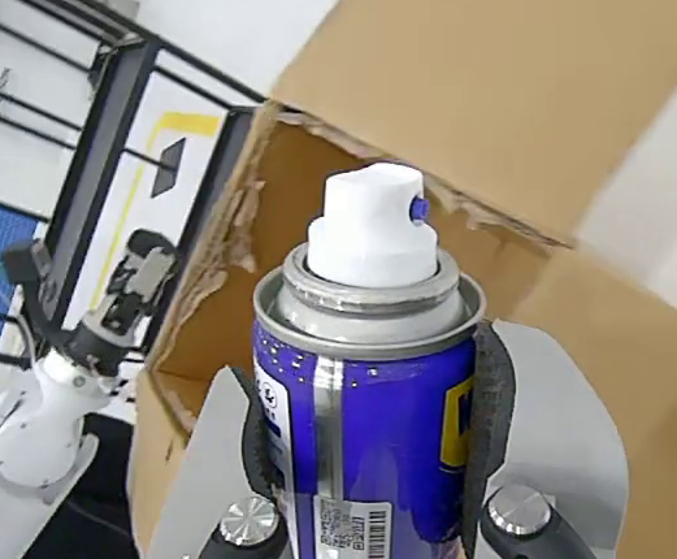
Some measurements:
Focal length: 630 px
Input: How far into the scene is pixel [443, 146], counting from the camera? Use a full sentence.
Output: Pixel [443, 146] has a depth from the camera of 308 mm.
Input: how far away is pixel [59, 401] from the camera in this shot
Use a full sentence.
Output: The camera sees pixel [59, 401] at a depth of 620 mm.
Input: I'd like to know which is nearer the camera: pixel [508, 304] or pixel [487, 89]. Use a full sentence.
Output: Of the two, pixel [508, 304] and pixel [487, 89], the one nearest the camera is pixel [487, 89].
Input: need distance pixel [59, 401] to pixel [443, 146]
Use a full sentence.
Output: Pixel [59, 401] and pixel [443, 146] are 476 mm apart.
Input: Distance of pixel [320, 146] from the lens? Use a full sentence.
Output: From where the picture was taken, pixel [320, 146] is about 497 mm away.
